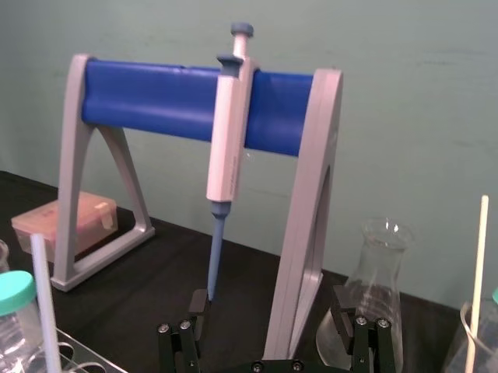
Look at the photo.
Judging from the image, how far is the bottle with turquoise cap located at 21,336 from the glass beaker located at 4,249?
approximately 82 mm
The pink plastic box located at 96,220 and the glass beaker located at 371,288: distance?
approximately 403 mm
